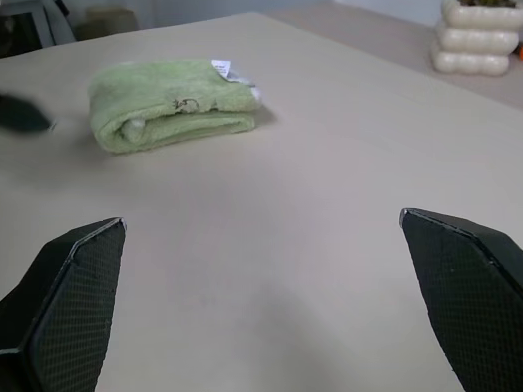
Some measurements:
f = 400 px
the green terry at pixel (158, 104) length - 6 inches
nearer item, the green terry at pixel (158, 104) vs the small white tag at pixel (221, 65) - The green terry
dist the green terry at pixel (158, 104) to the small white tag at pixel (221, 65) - 4 inches
